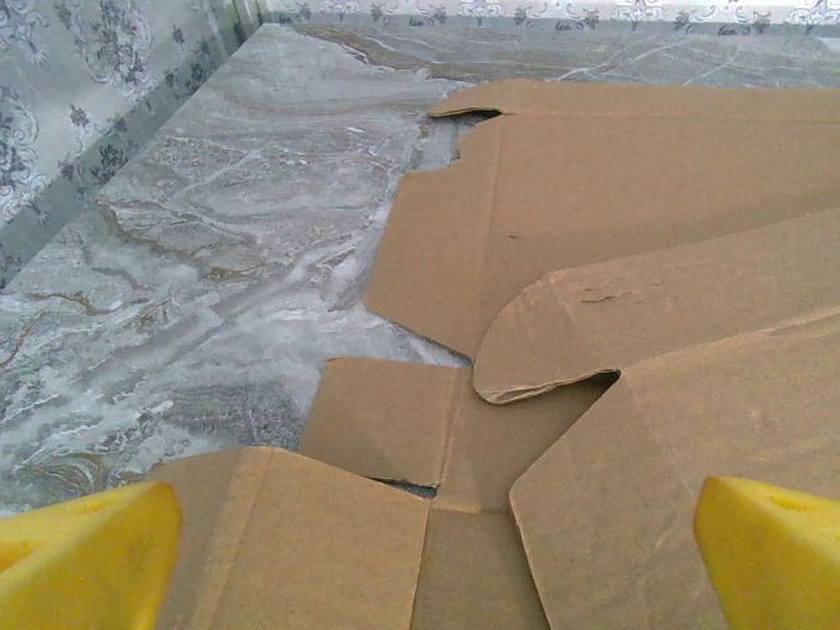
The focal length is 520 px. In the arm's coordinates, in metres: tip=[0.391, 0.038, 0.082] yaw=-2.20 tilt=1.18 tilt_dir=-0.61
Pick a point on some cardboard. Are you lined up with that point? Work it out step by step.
Cardboard: at (670, 217)
Spot straight below the gripper: (443, 598)
Error right in the picture ≈ 0.104 m
Error up in the picture ≈ 0.153 m
Picture right, in the arm's axes = (cos(yaw), sin(yaw)) = (cos(-2.20), sin(-2.20)) = (-0.589, -0.808)
Picture up, in the arm's axes = (-sin(yaw), cos(yaw)) = (0.808, -0.589)
Move = error right · picture right + error up · picture up = 0.104 · (-0.589, -0.808) + 0.153 · (0.808, -0.589) = (0.062, -0.174) m
Target = tip + move = (0.391, 0.038) + (0.062, -0.174) = (0.453, -0.136) m
Distance to move = √(0.062² + (-0.174)²) = 0.185 m
Lined up (within 0.02 m)? 0.185 ≥ 0.02, so no
